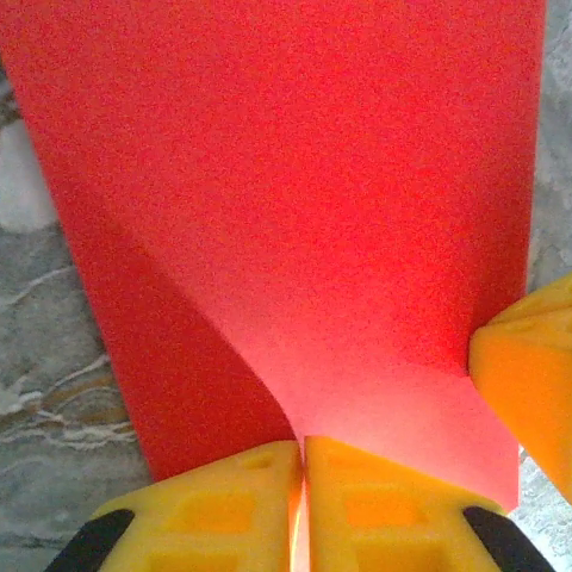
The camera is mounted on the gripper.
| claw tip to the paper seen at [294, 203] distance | 0.052 m |
